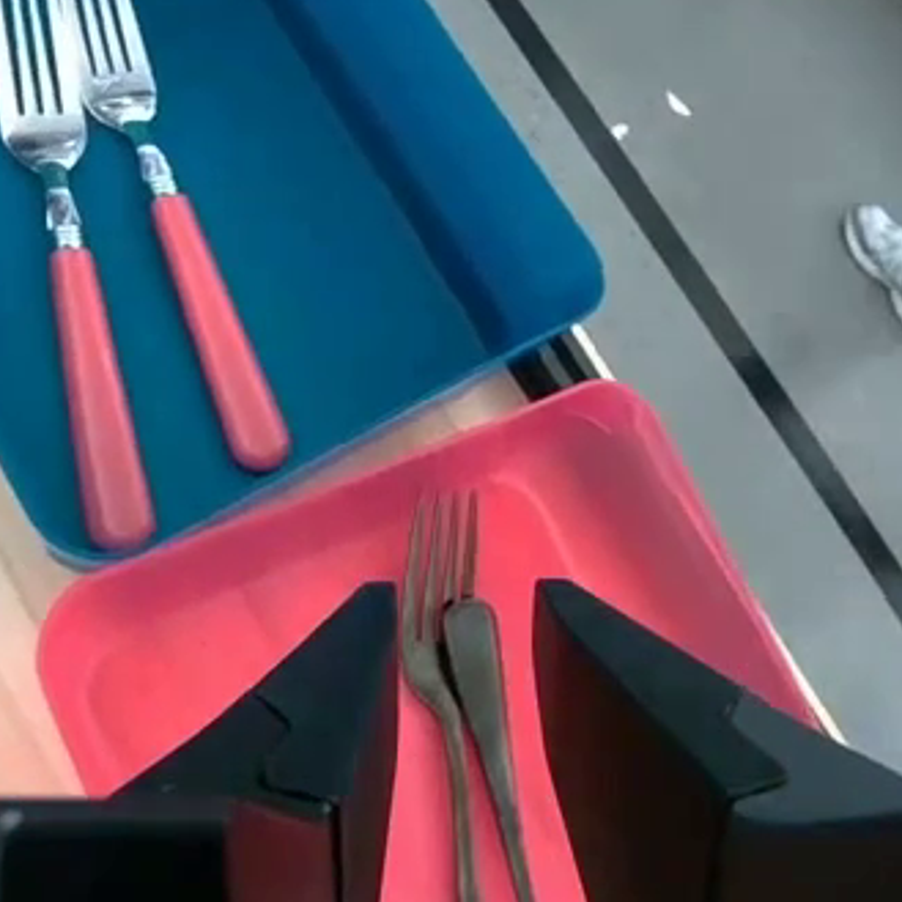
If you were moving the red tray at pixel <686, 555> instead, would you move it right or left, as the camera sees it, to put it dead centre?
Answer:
Left.
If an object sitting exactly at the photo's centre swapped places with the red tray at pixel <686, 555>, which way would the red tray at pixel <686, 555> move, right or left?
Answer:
Left.
